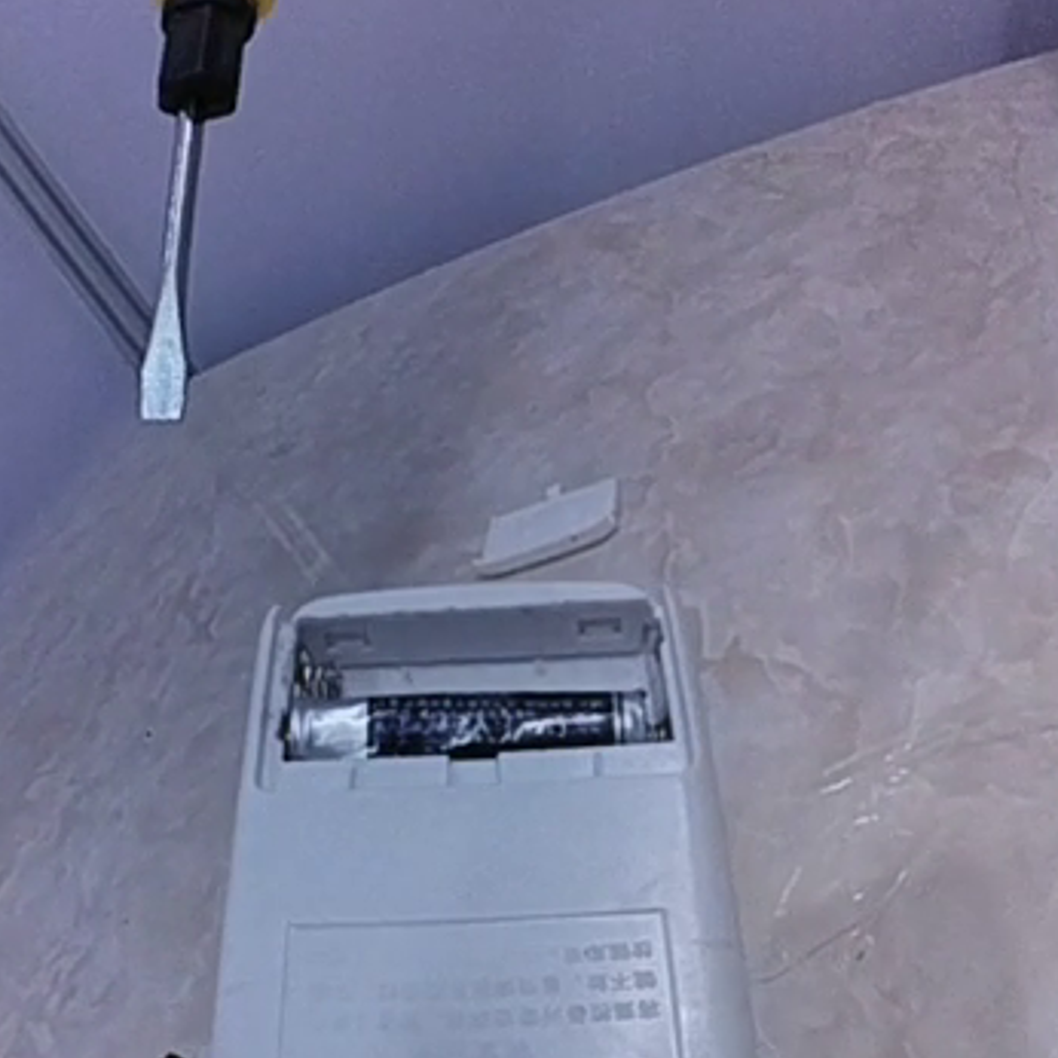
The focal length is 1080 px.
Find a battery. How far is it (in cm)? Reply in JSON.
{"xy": [457, 726], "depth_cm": 12.8}
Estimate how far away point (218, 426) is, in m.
0.646
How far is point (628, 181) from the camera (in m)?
0.658
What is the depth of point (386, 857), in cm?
11.1
